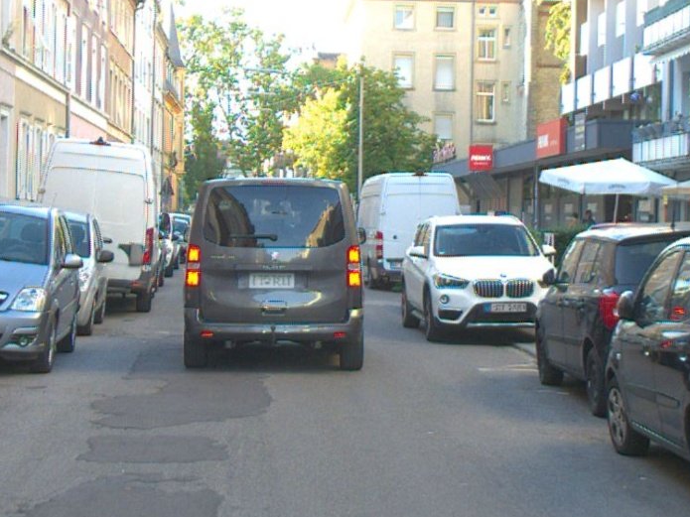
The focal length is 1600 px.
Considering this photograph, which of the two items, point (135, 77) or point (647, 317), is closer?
point (647, 317)

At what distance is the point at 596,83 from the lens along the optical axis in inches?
2948

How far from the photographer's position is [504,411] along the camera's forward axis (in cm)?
1337

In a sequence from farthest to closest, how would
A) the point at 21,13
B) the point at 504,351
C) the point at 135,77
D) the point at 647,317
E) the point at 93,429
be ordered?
the point at 135,77 → the point at 21,13 → the point at 504,351 → the point at 93,429 → the point at 647,317

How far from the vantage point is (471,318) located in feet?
68.3

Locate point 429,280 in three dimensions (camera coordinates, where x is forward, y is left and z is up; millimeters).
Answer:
(21359, -1112, -272)

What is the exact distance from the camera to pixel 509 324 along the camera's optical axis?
20868mm

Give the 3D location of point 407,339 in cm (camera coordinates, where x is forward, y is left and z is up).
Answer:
(2125, -82, -102)

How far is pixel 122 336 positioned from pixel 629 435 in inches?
442

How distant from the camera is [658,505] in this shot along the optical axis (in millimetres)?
9118

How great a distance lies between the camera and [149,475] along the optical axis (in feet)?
31.5

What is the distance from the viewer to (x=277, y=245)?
15.5m

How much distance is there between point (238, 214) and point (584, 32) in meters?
66.3

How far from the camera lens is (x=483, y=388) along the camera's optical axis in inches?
596

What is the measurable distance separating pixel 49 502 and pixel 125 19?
62.1 m

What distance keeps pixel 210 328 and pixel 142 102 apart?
65.1m

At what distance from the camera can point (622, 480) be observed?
995cm

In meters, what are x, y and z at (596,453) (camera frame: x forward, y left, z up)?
(11.12, -1.72, -1.28)

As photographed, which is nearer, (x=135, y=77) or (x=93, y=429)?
(x=93, y=429)

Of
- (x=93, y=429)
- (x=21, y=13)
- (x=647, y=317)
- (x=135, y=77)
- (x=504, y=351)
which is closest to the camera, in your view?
(x=647, y=317)

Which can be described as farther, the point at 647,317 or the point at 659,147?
the point at 659,147

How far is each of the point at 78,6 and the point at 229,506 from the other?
44.1 meters

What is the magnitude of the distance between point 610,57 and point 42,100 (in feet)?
127
